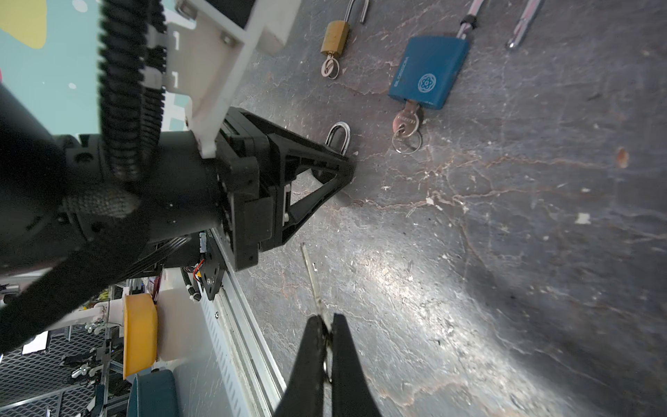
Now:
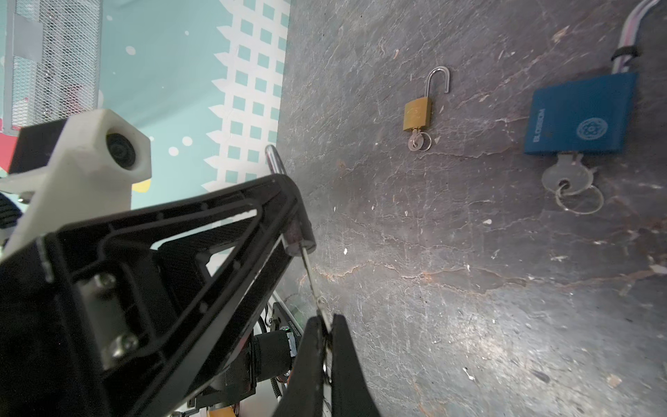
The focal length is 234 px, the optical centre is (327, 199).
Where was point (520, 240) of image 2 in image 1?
[369, 171]
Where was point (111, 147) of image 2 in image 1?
out of view
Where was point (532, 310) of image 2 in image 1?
[360, 224]
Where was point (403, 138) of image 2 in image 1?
[321, 62]
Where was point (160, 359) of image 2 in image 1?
moved
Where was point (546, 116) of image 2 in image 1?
[407, 64]
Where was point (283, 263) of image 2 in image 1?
moved
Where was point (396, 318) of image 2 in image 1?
hidden
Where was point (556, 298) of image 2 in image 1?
[375, 216]
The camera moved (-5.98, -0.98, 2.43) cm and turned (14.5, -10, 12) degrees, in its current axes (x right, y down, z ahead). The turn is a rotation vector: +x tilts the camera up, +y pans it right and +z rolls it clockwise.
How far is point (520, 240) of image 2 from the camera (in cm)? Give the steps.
Same point in image 1: (369, 171)
Lens distortion: small
Without the rotation = (369, 171) rotated by (-14.5, 10, -12) degrees = (412, 217)
Parallax in x = 412 − 520 = -108 px
Pixels from centre = 412 − 327 = 85 px
Depth = (focal length × move right − pixels from centre × move ahead) ÷ parallax = (234 × (-5.98) − 85 × 2.43) ÷ (-108) = (-1399.32 − 206.55) ÷ (-108) = -1605.87 ÷ (-108) = 14.9 cm
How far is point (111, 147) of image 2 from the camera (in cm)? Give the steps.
Same point in image 1: out of view, so can't triangulate
Depth ≈ 12.3 cm
